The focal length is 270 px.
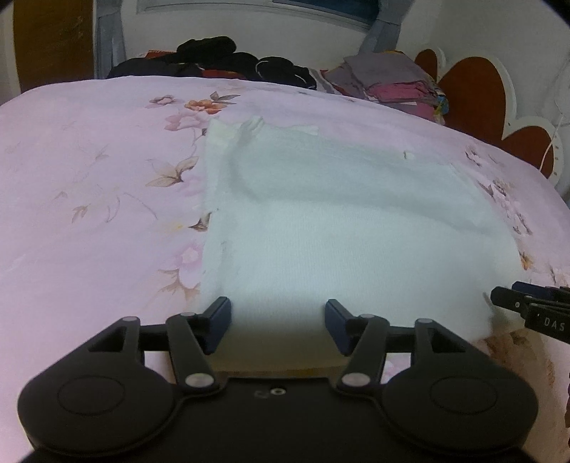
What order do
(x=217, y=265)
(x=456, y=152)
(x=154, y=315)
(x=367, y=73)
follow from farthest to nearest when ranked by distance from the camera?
(x=367, y=73)
(x=456, y=152)
(x=217, y=265)
(x=154, y=315)

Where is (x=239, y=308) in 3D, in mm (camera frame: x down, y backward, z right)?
(44, -168, -26)

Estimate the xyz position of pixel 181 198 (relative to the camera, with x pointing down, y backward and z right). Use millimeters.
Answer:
(-38, -221, -86)

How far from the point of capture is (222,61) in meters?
1.047

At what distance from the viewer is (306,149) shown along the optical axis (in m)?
0.305

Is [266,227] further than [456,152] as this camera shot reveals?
No

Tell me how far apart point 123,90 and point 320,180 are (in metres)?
0.378

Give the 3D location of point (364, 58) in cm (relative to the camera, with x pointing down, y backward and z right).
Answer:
(-119.5, -136.4, 56.2)

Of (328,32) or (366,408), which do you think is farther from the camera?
(328,32)

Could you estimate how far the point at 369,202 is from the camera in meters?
0.264

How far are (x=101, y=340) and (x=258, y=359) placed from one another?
0.098 meters

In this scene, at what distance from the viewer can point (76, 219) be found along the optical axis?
18.2 cm

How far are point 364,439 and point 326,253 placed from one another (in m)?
0.175

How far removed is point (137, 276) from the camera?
6.60 inches

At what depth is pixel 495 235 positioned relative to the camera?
0.953 feet

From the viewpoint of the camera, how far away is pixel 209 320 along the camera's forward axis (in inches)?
4.41

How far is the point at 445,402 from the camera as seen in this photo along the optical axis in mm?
45

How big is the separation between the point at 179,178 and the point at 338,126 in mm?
258

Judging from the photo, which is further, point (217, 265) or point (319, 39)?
point (319, 39)

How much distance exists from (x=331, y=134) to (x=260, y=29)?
1.665 meters

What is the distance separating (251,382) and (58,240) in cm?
21.1

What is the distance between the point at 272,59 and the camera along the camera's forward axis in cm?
102.3

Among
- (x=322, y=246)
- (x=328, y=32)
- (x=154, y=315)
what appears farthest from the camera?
(x=328, y=32)
